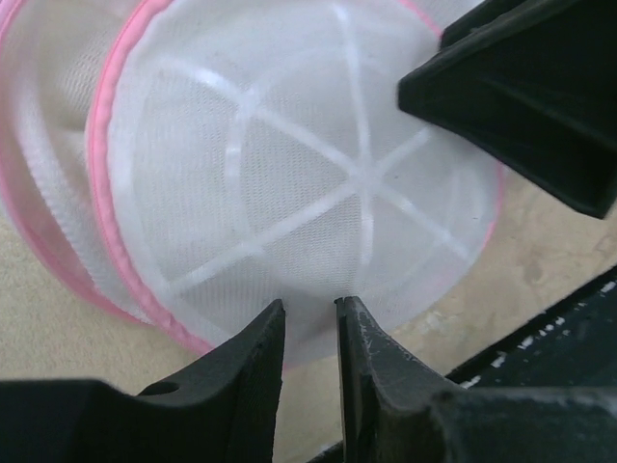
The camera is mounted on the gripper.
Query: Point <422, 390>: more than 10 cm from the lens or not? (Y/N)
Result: N
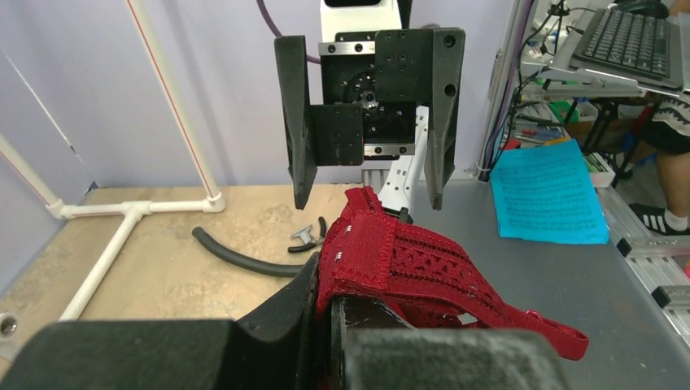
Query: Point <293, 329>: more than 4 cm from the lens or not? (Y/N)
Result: Y
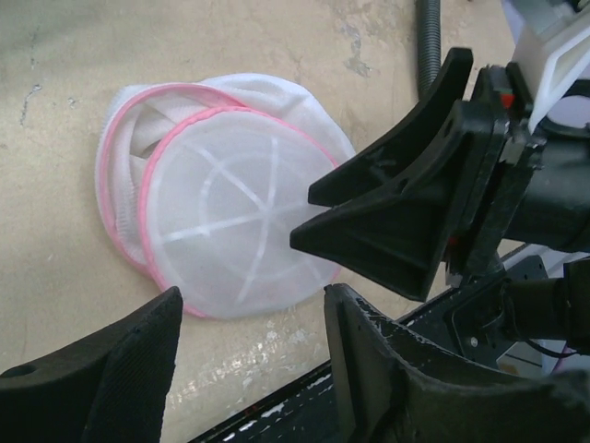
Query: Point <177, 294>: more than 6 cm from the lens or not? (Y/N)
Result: Y
